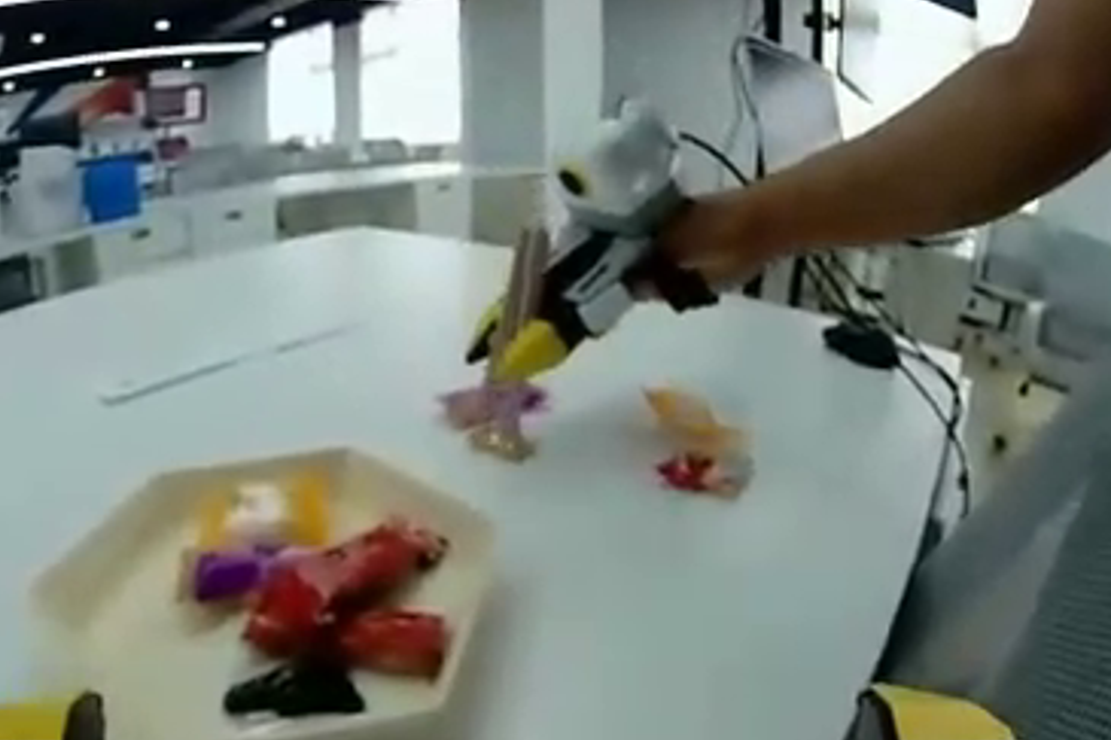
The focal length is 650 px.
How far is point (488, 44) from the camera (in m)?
3.95
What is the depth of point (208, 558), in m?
0.28
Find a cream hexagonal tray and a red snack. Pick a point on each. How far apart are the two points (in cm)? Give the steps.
Cream hexagonal tray: pixel (162, 659), depth: about 24.3 cm
Red snack: pixel (394, 644), depth: about 24.4 cm
Difference across the image: about 10.4 cm
Depth difference = 24.4 - 24.3 = 0.1 cm
Total distance = sqrt(difference across the image^2 + depth difference^2) = sqrt(10.4^2 + 0.1^2) = 10.4 cm
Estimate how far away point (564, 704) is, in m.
0.24
